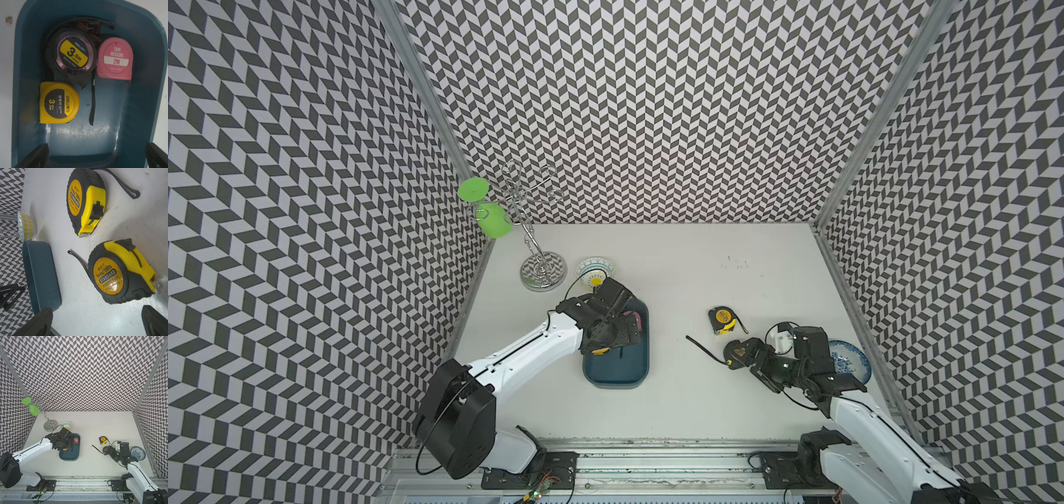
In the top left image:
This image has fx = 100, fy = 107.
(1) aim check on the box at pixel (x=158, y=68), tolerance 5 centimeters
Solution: No
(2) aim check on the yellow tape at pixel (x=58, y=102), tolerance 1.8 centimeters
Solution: No
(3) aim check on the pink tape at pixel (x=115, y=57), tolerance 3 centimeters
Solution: No
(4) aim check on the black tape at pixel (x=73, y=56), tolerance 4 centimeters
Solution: No
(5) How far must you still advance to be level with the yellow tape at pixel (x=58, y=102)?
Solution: 5.5 centimeters
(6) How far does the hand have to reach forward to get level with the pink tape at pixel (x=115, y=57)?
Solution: 8.8 centimeters
